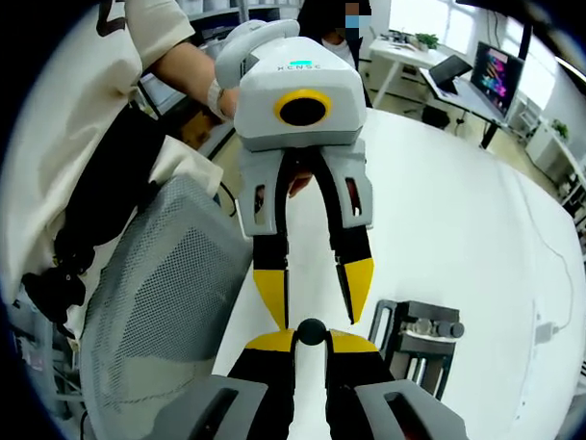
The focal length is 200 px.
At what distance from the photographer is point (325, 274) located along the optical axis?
0.264 meters

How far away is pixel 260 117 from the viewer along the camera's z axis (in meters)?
0.094

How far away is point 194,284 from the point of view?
0.247m

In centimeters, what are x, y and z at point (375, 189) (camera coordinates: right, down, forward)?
(14.3, -5.5, 33.2)

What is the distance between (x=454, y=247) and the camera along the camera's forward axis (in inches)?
10.14

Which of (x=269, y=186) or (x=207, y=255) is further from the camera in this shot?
(x=207, y=255)

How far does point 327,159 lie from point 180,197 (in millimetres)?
175

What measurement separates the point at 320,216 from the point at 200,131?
152.3cm

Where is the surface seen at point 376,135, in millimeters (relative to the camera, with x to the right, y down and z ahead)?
(190, -200, 418)

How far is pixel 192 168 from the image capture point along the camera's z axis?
0.742 ft

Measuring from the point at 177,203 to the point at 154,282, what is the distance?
101mm

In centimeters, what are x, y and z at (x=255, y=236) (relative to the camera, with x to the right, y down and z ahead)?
(-2.5, 1.1, 13.4)

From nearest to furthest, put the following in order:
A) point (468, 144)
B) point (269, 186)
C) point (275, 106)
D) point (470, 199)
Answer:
point (275, 106) < point (269, 186) < point (470, 199) < point (468, 144)

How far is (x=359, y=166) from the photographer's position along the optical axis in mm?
130

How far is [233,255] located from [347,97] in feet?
0.850

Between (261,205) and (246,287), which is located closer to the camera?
(261,205)

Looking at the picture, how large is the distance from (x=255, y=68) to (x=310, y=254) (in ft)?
0.798

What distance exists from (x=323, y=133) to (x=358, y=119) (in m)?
0.022

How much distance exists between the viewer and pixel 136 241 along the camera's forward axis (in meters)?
0.178

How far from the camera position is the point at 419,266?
252 millimetres

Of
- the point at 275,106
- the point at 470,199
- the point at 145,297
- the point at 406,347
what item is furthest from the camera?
the point at 470,199

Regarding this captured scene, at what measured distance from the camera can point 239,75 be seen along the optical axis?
91 millimetres

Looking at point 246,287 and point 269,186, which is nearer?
point 269,186
